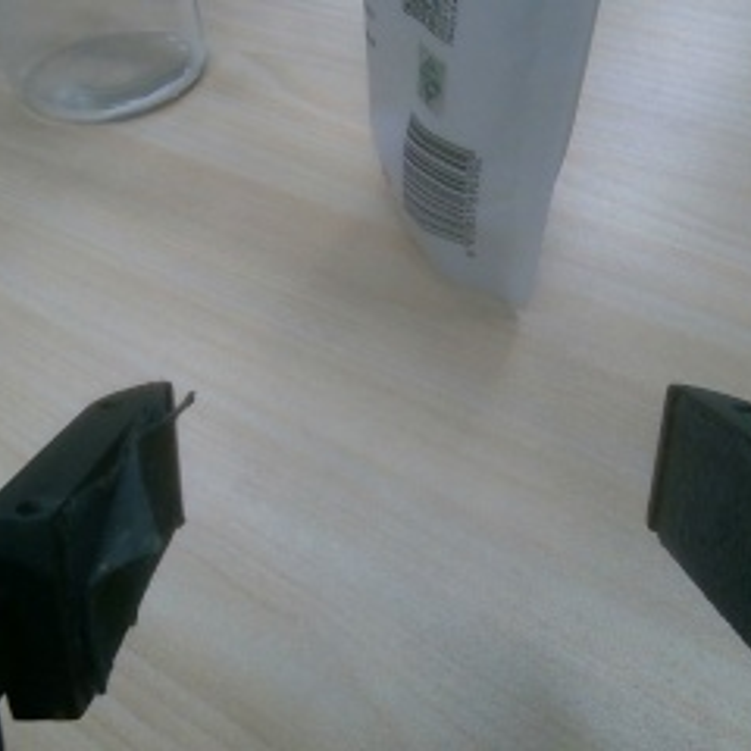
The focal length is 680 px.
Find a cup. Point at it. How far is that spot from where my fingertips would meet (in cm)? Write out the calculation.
Where the fingertips would meet: at (406, 415), depth ≈ 11.2 cm
Cup: at (101, 57), depth ≈ 25.0 cm
Ahead = object depth - fingertip depth = 25.0 - 11.2 = 13.8 cm
Right of the fingertips ≈ -10.1 cm
Down from the fingertips ≈ -12.4 cm
Straight-line distance = √(ahead² + right² + down²) = √(13.8² + (-10.1)² + (-12.4)²) = 21.1 cm
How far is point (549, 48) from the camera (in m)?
0.14
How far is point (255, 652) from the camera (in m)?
0.14
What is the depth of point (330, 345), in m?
0.19
